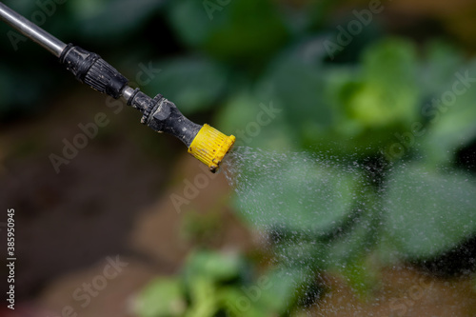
(1) How long is the black pipe fitting at 165,117 in actual size?
A. 6 centimetres
B. 2 centimetres
C. 11 centimetres
D. 4 centimetres
Solution: A. 6 centimetres
(2) Please work out how wide the yellow nozzle is.
A. 3 centimetres
B. 21 centimetres
C. 6 centimetres
D. 11 centimetres
Solution: A. 3 centimetres
(3) Depth estimate for the yellow nozzle, please.
A. 109 centimetres
B. 71 centimetres
C. 168 centimetres
D. 46 centimetres
Solution: B. 71 centimetres
